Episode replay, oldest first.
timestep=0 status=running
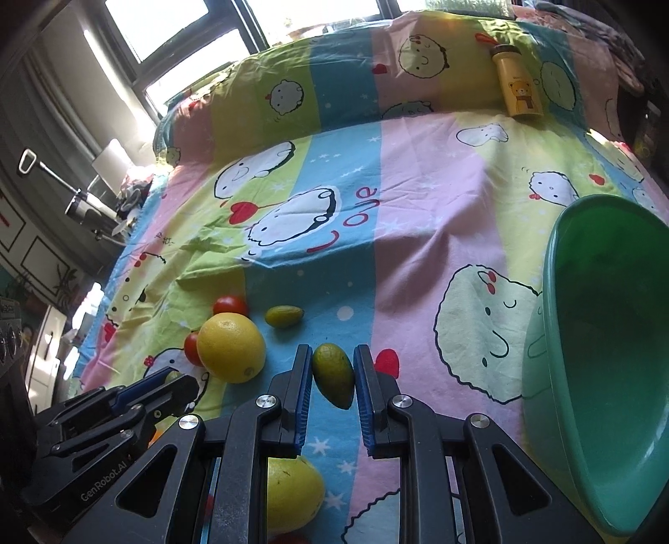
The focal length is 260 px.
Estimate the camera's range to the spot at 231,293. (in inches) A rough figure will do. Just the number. 9
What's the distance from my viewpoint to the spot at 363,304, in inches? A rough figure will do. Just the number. 8
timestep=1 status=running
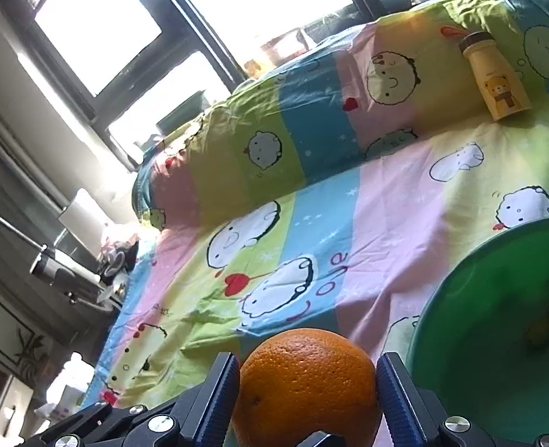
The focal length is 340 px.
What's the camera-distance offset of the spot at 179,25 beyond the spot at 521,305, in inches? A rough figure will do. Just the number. 35
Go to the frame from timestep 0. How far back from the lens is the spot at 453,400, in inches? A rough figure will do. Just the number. 5
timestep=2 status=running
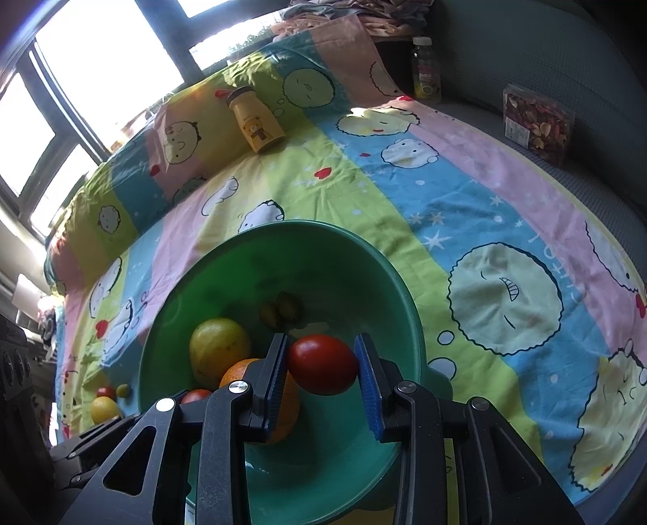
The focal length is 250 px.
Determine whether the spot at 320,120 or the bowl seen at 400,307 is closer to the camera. bowl seen at 400,307
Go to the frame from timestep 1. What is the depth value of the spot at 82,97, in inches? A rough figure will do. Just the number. 51
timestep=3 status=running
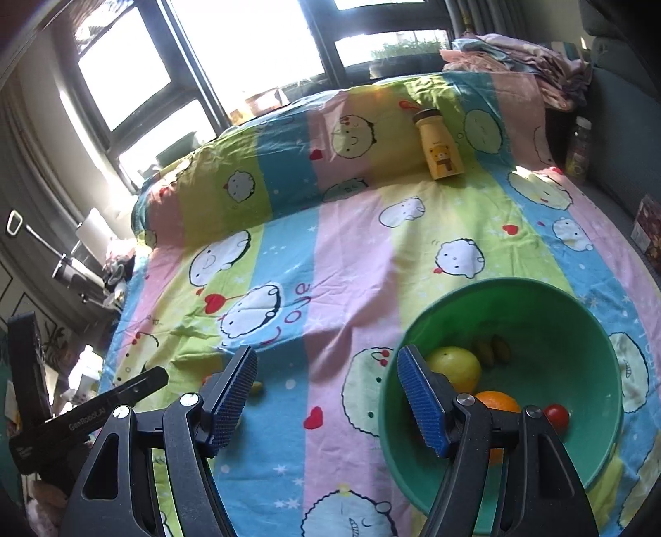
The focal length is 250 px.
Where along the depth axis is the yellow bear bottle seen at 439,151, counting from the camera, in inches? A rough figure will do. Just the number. 15
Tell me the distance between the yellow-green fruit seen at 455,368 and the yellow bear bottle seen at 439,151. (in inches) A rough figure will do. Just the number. 15
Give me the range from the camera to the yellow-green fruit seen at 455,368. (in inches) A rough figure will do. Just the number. 7
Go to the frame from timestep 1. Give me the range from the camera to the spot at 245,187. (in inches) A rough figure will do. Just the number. 27
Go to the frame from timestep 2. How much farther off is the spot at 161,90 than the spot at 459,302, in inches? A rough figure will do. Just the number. 22
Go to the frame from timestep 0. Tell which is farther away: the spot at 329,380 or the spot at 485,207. spot at 485,207
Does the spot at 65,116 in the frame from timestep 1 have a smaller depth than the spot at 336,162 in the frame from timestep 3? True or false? False
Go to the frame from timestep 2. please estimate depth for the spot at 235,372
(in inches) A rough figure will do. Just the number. 6
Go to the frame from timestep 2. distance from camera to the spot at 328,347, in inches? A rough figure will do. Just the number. 4
